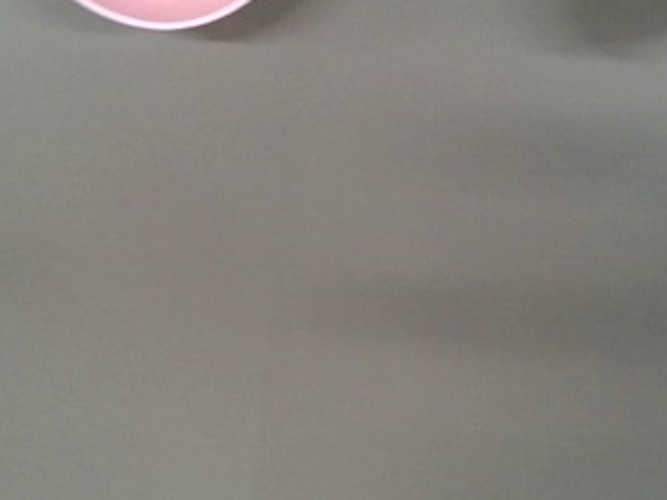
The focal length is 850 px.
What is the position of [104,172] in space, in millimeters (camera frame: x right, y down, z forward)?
(-127, -43, 467)

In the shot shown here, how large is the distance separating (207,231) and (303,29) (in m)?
0.124

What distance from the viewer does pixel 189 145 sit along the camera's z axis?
0.463 m

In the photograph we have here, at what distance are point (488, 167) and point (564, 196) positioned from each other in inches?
1.83

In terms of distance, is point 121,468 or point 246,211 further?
point 121,468

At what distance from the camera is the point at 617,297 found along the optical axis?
49.3cm

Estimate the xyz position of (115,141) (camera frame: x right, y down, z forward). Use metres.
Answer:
(-0.120, -0.060, 0.461)

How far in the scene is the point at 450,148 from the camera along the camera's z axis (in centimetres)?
46.4

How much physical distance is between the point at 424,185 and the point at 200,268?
0.135 m

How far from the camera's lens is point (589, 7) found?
0.441 metres

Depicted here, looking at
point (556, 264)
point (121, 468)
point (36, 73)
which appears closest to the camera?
point (36, 73)

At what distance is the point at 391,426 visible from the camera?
0.519m

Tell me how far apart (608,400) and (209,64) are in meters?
0.305

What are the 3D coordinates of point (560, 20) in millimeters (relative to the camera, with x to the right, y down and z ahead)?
(119, -120, 443)

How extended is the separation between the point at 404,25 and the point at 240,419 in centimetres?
25.1

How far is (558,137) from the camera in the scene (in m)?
0.462

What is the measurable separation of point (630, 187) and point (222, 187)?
0.741ft

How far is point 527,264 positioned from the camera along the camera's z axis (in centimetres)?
48.6

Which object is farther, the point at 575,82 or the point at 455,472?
the point at 455,472

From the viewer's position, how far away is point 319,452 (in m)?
0.525

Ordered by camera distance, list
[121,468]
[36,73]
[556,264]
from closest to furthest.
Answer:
[36,73] → [556,264] → [121,468]

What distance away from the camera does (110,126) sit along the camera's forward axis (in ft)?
1.505

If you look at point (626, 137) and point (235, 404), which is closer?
point (626, 137)
